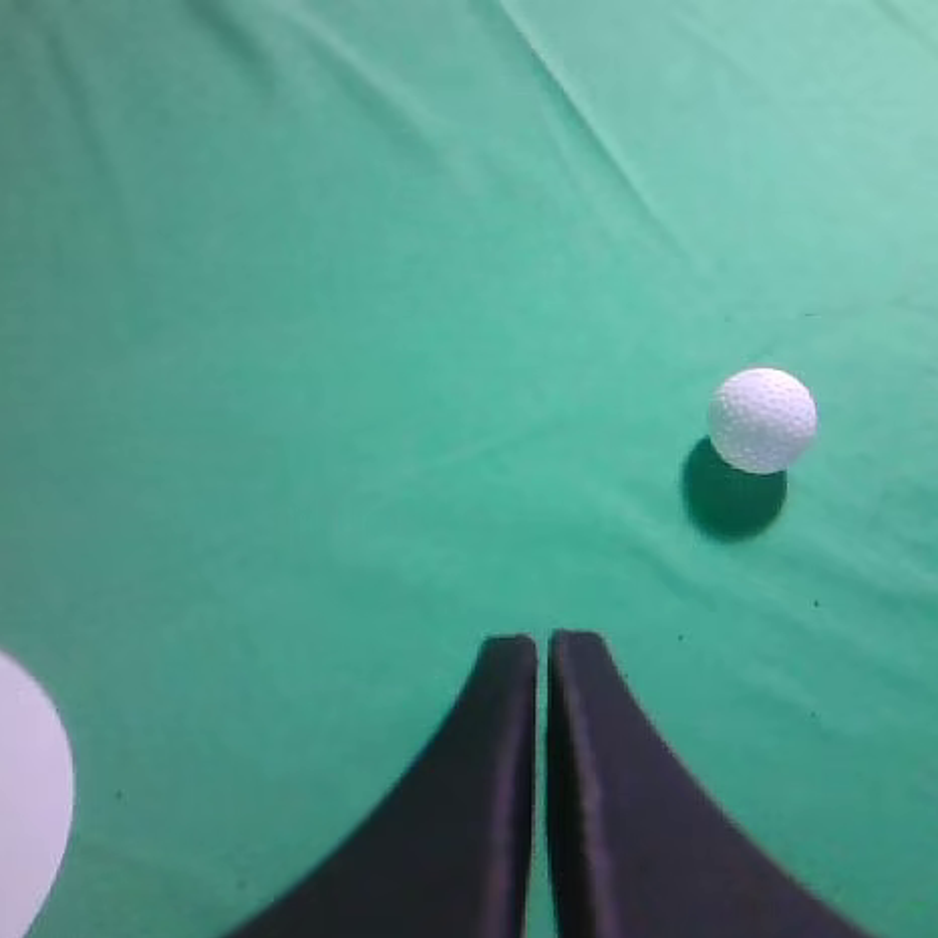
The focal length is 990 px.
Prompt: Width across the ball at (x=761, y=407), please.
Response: 3.8 centimetres

